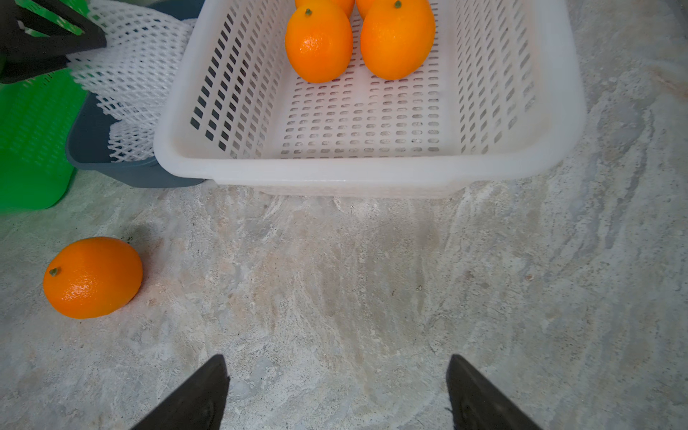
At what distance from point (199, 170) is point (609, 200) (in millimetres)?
324

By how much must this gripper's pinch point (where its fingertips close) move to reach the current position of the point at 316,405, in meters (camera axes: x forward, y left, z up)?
(0.103, 0.014, -0.085)

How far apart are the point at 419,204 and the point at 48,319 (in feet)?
1.446

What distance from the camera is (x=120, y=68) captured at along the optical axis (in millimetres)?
255

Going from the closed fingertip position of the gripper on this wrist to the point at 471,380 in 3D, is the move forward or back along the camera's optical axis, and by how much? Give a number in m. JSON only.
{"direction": "back", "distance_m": 0.018}

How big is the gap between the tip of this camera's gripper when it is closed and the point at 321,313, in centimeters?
12.8

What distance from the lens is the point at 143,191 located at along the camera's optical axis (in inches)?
12.47

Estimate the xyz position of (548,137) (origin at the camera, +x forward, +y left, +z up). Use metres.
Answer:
(0.121, -0.108, 0.042)

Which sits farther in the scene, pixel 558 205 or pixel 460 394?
pixel 558 205

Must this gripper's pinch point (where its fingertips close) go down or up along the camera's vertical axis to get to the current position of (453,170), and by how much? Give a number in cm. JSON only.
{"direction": "up", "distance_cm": 7.9}

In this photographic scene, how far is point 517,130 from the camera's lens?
151 millimetres

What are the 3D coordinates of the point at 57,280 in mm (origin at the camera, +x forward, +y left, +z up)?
(221, 253, -45)

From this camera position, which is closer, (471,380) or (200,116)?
(471,380)

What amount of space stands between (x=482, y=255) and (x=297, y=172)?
0.560 ft

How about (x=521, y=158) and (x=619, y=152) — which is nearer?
(x=521, y=158)

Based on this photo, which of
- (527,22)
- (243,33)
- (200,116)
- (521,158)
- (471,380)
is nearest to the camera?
(471,380)

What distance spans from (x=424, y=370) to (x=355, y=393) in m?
0.057

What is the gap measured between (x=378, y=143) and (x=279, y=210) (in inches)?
4.95

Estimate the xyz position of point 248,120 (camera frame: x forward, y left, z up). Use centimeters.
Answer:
(25.1, 8.9, 10.4)

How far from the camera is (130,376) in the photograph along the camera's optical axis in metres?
0.241

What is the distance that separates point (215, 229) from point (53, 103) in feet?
0.986

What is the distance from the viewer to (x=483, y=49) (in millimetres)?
205

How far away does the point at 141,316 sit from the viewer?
260 millimetres

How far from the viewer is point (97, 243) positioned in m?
0.241

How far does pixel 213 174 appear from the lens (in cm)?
16.0

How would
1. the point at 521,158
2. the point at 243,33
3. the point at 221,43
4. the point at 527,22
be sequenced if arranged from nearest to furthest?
1. the point at 521,158
2. the point at 527,22
3. the point at 221,43
4. the point at 243,33

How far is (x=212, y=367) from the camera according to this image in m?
0.084
